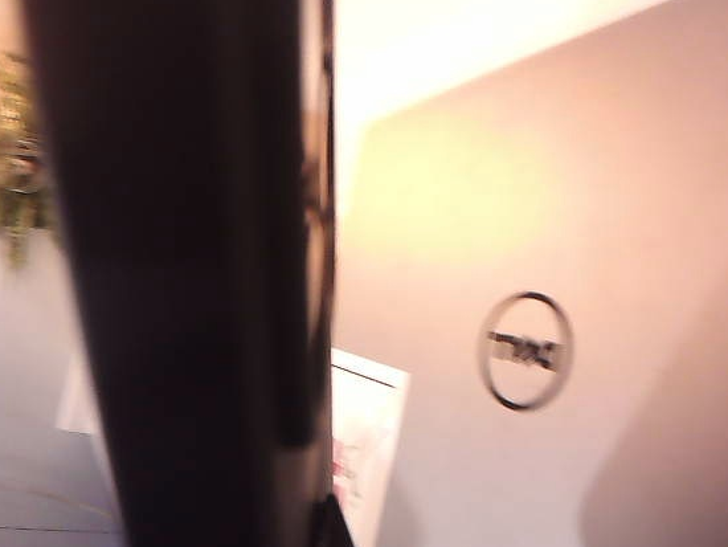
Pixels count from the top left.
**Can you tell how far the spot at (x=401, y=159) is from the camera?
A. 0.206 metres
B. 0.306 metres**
B.

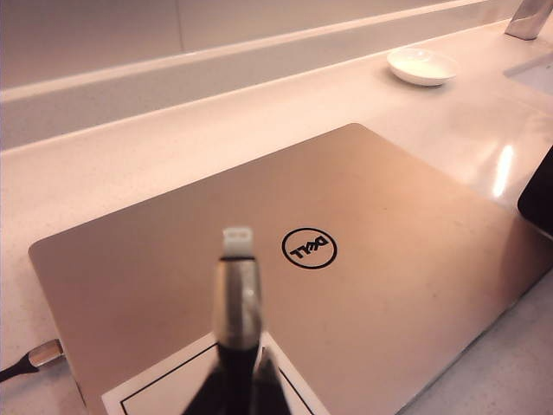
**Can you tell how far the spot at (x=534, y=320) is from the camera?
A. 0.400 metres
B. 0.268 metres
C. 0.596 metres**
B.

